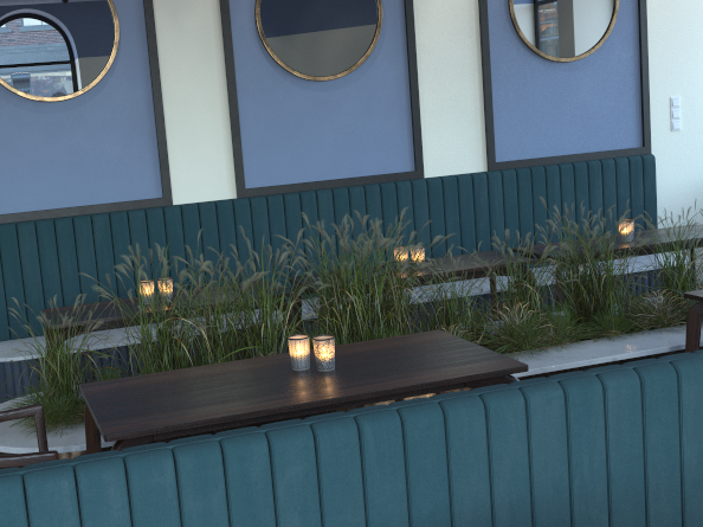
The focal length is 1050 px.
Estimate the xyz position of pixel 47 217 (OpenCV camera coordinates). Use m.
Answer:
(-1.83, -0.28, 6.23)

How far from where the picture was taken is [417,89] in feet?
23.0

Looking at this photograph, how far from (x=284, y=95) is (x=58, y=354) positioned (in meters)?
2.92

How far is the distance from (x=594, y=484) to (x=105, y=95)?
4460mm

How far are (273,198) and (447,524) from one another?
4302 mm

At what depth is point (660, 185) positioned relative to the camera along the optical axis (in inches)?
307

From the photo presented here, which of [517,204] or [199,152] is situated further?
[517,204]

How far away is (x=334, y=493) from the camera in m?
2.45

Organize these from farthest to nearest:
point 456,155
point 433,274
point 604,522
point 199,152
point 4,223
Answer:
point 456,155 > point 199,152 > point 4,223 > point 433,274 > point 604,522

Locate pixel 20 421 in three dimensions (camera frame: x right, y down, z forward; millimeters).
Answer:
(-1383, 659, 4305)

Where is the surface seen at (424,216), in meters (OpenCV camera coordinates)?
(0.48, -0.32, 7.06)

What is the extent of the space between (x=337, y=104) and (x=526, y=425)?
448 centimetres

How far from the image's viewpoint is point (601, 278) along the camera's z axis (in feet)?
17.3

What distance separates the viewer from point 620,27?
752cm

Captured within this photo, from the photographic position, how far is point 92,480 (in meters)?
2.25

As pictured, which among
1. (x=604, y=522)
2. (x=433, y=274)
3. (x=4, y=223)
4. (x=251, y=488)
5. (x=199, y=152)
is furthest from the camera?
(x=199, y=152)

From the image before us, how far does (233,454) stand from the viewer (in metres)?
2.36

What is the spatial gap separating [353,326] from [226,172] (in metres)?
2.11

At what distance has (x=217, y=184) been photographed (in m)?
6.61

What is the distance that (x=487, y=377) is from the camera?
3.56 metres

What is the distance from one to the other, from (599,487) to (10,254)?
4373mm

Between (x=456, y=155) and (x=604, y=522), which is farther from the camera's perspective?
(x=456, y=155)
